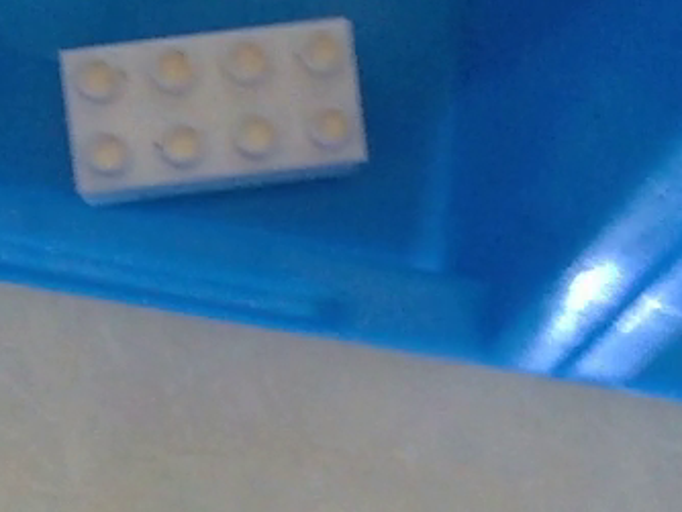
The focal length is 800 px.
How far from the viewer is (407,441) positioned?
203mm

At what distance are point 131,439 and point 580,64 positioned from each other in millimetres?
127

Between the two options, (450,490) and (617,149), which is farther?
(450,490)

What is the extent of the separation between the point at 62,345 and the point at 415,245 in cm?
8.9

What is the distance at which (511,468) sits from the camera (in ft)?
0.679

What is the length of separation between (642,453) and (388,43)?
0.398 feet

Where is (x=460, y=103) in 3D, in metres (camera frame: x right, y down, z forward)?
(0.027, -0.035, 0.199)

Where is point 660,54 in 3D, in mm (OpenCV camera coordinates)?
(40, -26, 113)

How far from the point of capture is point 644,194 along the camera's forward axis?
0.368 ft

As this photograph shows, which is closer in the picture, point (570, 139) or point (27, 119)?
point (570, 139)

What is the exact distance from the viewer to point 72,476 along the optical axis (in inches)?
7.34

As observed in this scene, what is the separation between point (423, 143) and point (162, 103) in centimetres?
6.5

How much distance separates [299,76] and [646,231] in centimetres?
8.7

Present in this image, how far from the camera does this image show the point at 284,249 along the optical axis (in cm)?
14.5

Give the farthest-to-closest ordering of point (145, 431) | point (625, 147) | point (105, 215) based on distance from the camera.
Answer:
point (145, 431)
point (105, 215)
point (625, 147)

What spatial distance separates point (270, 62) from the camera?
0.178 metres

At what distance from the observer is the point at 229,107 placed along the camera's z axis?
6.91 inches

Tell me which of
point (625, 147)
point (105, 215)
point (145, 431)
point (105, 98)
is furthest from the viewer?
point (145, 431)

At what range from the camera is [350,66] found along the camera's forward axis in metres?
0.182

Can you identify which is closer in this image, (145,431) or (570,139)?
(570,139)

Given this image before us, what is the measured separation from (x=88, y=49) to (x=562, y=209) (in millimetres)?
104

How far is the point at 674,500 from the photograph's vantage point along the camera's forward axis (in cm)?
21.4

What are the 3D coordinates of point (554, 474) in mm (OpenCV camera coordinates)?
(53, 56, 209)
